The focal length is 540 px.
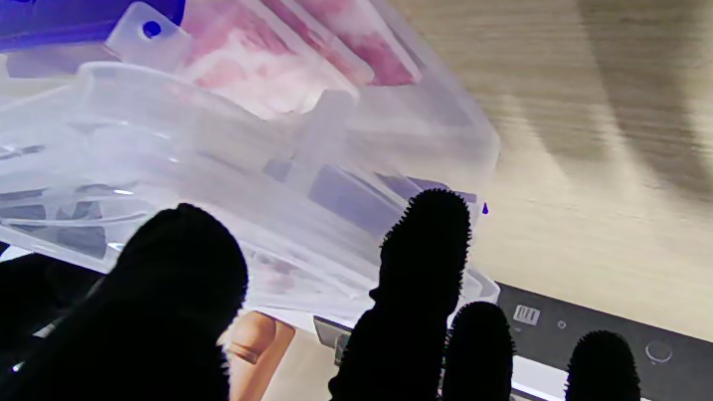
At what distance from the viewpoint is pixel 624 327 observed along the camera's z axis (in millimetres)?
495

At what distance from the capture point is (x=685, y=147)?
7.00 inches

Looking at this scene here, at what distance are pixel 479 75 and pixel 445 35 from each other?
23 mm

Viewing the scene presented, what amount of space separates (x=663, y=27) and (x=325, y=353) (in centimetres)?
62.6

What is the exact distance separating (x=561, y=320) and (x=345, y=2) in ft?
1.517

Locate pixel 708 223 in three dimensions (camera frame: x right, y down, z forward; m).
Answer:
(0.156, 0.010, 0.226)

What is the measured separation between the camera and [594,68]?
0.522ft

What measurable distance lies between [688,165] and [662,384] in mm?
358

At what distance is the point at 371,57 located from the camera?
0.582 ft

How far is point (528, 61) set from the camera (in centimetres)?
17.1

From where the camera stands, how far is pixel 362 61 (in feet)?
0.584

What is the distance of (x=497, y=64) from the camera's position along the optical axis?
0.179 metres

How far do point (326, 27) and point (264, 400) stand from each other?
2.087 ft

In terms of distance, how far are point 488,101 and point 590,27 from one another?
6.3 centimetres

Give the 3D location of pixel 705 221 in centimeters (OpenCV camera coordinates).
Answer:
(15.4, 0.9, 22.5)

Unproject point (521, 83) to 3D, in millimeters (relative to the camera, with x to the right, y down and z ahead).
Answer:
(57, -40, 184)

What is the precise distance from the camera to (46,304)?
29.3 centimetres

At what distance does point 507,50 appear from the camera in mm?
170
